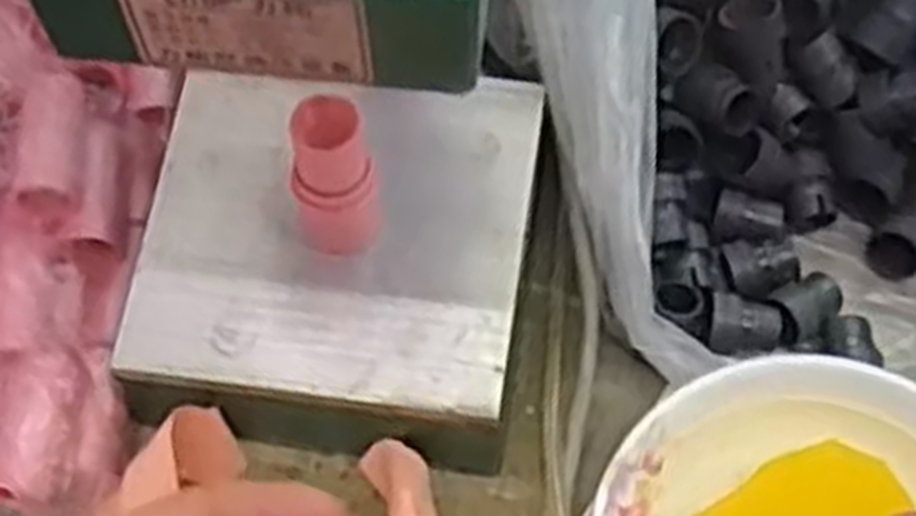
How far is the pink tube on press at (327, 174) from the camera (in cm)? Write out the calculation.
Edges: (324, 92), (339, 256)
Actual size ≈ 4.9 cm
Size in the image = √((339 − 324)² + (256 − 92)²) = 165 px
Focal length ≈ 1350 px
Depth = focal length × actual size / size in the image = 1350 × 4.9 / 165 = 40.1 cm
